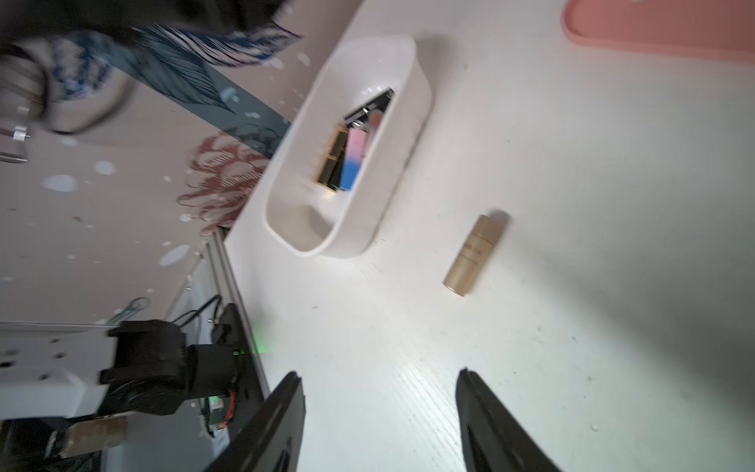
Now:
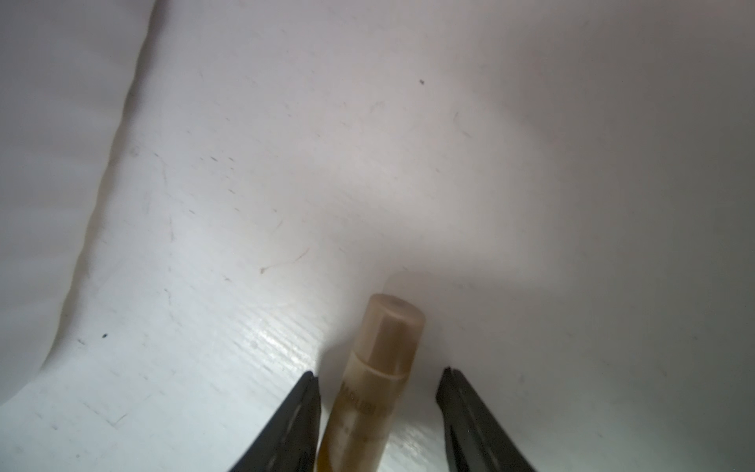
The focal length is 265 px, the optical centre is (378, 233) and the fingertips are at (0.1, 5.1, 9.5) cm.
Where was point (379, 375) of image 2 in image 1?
[482, 240]
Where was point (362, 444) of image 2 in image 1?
[473, 264]
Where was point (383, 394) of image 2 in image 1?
[485, 248]
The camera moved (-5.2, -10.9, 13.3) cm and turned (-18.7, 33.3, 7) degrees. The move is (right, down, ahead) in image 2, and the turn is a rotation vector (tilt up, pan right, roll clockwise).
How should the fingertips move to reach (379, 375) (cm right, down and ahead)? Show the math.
In image 1: (482, 240)
Lens distortion: small
Without the rotation = (482, 240) rotated by (18.7, -33.3, -7) degrees = (317, 147)
Shift in y = 147 − 375 = -228 px
Pixels from centre = 147 − 233 = -86 px
Depth = (focal length × move down − pixels from centre × move ahead) ÷ shift = (265 × (-10.9) − (-86) × 13.3) ÷ (-228) = (-2888.5 − (-1143.8)) ÷ (-228) = -1744.7 ÷ (-228) = 7.7 cm
Right of the camera ≈ 0.0 cm
Down from the camera ≈ 3.9 cm
Offset = (right, down, depth) − fingertips = (0.0, 3.9, 7.7) − (0.1, 5.1, 9.5) = (-0.1, -1.2, -1.8) cm
Between the fingers? no
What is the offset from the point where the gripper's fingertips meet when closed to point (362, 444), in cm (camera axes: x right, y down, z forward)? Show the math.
In image 1: (473, 264)
Lens distortion: small
Without the rotation = (473, 264) rotated by (18.7, -33.3, -7) degrees = (311, 173)
Shift in y = 173 − 444 = -271 px
Pixels from centre = 173 − 233 = -60 px
Depth = (focal length × move down − pixels from centre × move ahead) ÷ shift = (265 × (-10.9) − (-60) × 13.3) ÷ (-271) = (-2888.5 − (-798)) ÷ (-271) = -2090.5 ÷ (-271) = 7.7 cm
Right of the camera ≈ -0.5 cm
Down from the camera ≈ 5.7 cm
Offset = (right, down, depth) − fingertips = (-0.5, 5.7, 7.7) − (0.1, 5.1, 9.5) = (-0.6, 0.6, -1.8) cm
Between the fingers? yes
